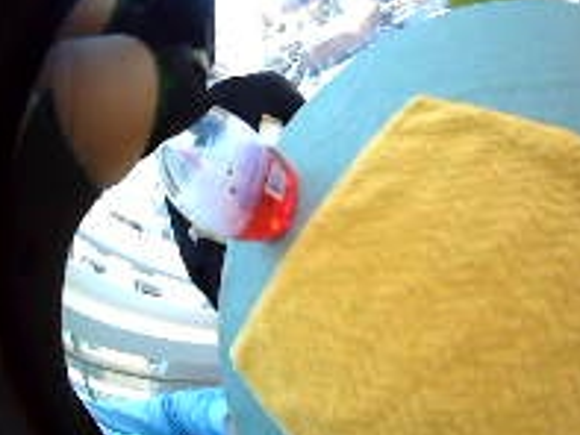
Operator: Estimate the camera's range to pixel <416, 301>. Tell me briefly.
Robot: The estimated depth of pixel <416, 301> from the camera is 12.4 cm.
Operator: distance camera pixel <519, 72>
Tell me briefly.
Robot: The depth of pixel <519, 72> is 13.1 cm.
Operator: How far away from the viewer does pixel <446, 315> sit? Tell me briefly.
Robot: In camera coordinates, pixel <446, 315> has a depth of 10.8 cm.
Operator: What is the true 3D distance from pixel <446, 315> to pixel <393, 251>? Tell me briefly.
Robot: A straight line from pixel <446, 315> to pixel <393, 251> would be 5.8 cm long.
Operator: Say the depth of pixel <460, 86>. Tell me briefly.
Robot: Measured from the camera, pixel <460, 86> is 18.6 cm away.
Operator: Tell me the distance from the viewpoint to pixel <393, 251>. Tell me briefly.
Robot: Along the camera's viewing axis, pixel <393, 251> is 15.2 cm out.
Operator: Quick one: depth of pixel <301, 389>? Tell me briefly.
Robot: The distance between the lens and pixel <301, 389> is 15.4 cm.
